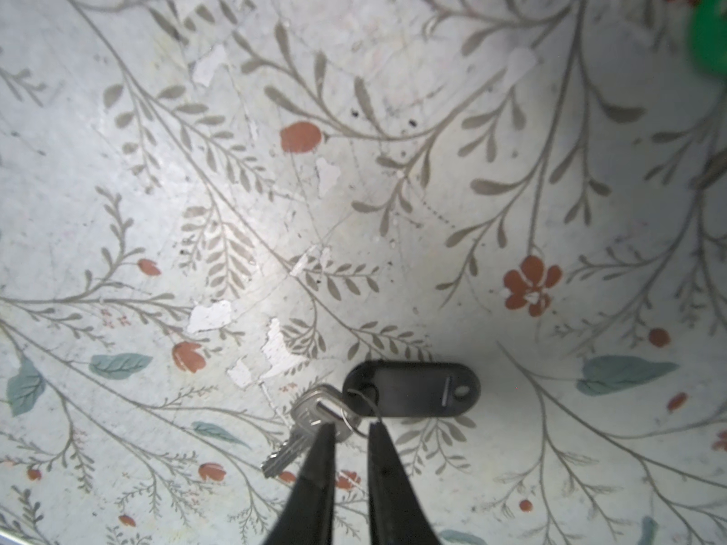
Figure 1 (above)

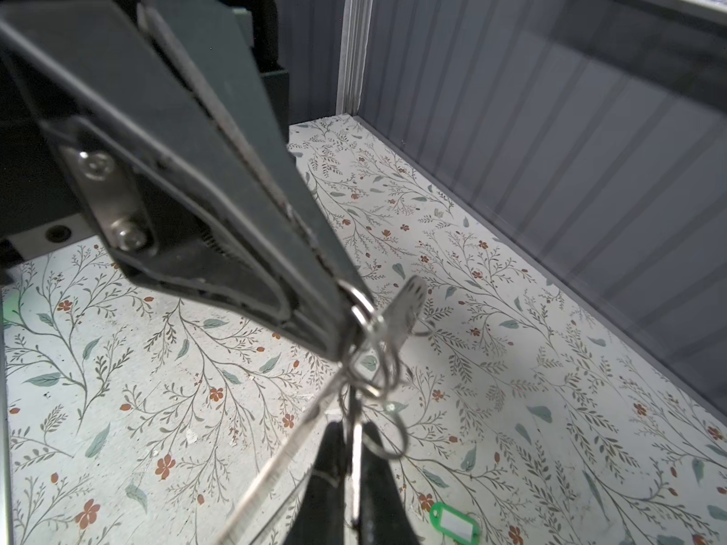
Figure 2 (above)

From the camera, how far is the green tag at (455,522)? 310 mm
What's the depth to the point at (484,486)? 337 mm
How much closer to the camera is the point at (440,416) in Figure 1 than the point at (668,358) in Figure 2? 370 mm
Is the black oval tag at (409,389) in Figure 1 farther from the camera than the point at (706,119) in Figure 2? no
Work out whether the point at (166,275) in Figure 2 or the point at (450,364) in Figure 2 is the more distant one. the point at (450,364) in Figure 2
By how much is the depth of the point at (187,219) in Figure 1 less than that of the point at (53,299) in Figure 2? 295 mm
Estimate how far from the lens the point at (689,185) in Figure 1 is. 86 mm
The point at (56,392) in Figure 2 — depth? 323 mm
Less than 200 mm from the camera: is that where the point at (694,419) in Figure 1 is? yes
